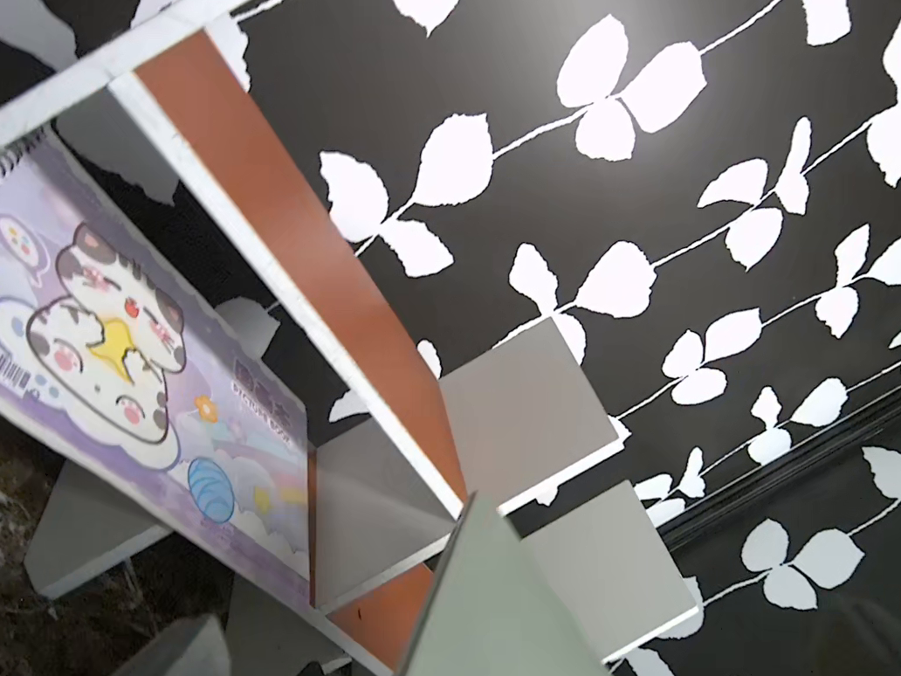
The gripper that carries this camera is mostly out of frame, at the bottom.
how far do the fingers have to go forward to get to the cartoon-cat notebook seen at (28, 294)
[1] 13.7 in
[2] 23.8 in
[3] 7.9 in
3
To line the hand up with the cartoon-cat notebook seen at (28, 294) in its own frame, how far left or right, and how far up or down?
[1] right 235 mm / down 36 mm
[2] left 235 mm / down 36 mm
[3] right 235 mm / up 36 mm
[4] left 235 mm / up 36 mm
2
